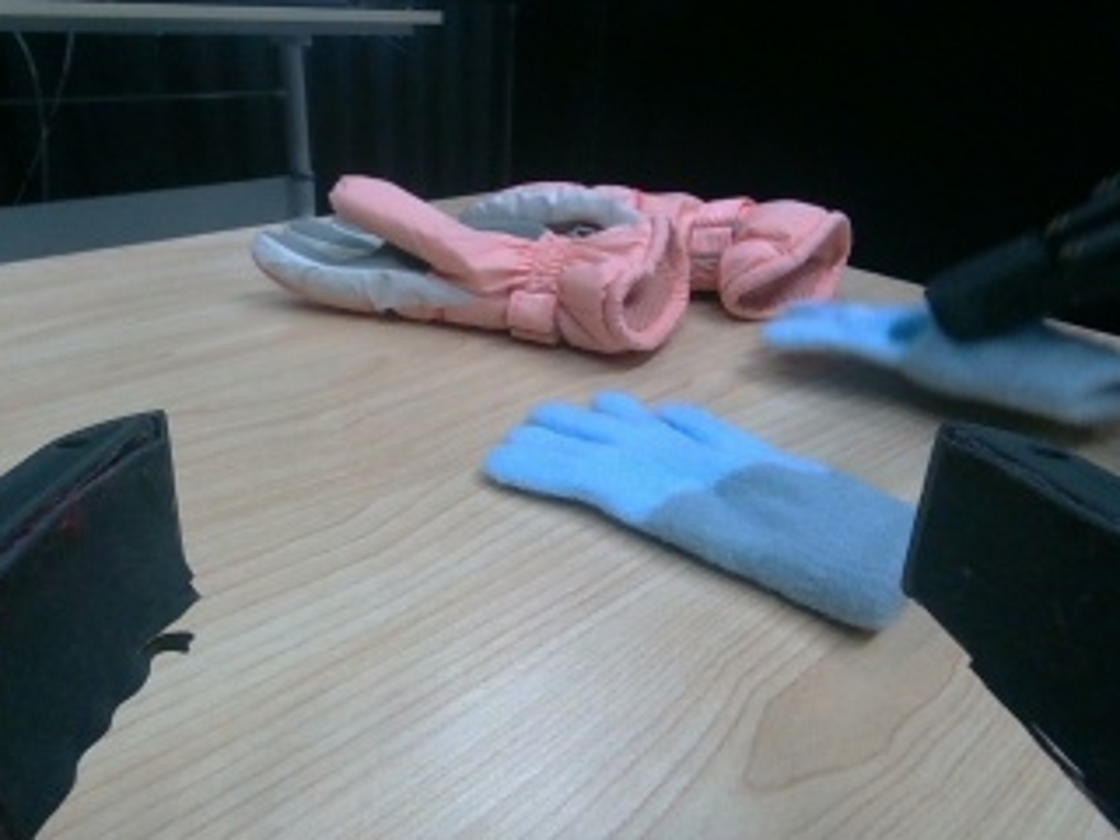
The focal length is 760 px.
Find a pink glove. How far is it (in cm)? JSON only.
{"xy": [589, 292], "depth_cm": 31.3}
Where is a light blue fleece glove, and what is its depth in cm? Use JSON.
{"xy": [1041, 372], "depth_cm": 27.4}
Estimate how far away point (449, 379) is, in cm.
31.7
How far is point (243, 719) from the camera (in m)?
0.16
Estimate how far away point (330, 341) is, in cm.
35.0
